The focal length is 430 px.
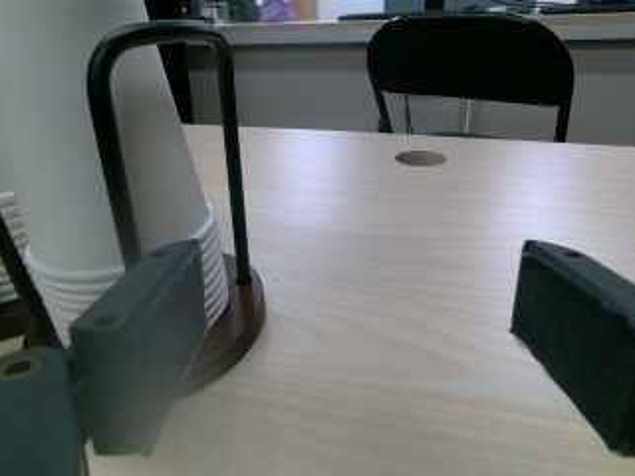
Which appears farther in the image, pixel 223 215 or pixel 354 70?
pixel 354 70

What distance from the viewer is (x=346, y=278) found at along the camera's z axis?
241 mm

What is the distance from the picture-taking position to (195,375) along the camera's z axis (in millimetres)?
173

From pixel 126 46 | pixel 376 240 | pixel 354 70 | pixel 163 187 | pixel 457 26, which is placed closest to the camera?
pixel 126 46

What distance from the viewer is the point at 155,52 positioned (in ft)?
0.497

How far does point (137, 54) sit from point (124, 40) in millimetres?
19

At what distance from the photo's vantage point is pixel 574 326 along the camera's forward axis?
78mm

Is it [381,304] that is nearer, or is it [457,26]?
[381,304]

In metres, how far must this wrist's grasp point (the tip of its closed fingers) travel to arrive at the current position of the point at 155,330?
0.055

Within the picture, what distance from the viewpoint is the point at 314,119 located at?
1.648 metres

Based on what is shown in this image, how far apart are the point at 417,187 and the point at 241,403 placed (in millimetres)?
243

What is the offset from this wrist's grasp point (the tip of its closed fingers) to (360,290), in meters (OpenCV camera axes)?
(0.013, 0.022, 0.118)

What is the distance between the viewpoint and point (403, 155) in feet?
1.420

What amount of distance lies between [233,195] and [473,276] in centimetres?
13.6

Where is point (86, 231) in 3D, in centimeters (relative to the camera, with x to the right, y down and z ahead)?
(-7.9, -0.2, 14.8)

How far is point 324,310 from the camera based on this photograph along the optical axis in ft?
0.712

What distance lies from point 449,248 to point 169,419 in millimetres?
182

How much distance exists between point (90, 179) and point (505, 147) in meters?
0.406

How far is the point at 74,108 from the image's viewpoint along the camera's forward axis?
0.133 meters

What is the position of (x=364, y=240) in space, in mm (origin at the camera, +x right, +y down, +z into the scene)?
(30, 2, 278)

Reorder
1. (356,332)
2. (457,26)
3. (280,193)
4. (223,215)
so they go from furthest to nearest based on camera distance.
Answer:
1. (457,26)
2. (280,193)
3. (223,215)
4. (356,332)

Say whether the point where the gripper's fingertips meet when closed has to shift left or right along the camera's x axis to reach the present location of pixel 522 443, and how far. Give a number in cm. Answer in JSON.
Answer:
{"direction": "right", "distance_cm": 6.1}

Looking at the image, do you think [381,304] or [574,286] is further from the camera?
[381,304]

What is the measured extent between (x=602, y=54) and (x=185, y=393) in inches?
59.32

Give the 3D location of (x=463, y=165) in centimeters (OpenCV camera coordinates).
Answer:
(13.5, -6.7, 39.6)

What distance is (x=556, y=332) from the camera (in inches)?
3.29

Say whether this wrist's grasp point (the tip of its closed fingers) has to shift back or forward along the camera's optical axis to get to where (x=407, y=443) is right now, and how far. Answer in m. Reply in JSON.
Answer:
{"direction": "forward", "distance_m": 0.037}
